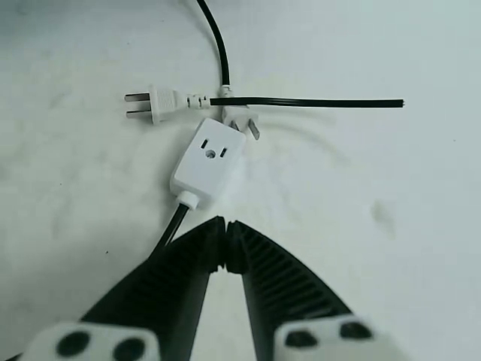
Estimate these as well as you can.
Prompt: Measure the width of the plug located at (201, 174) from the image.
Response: 0.028 m

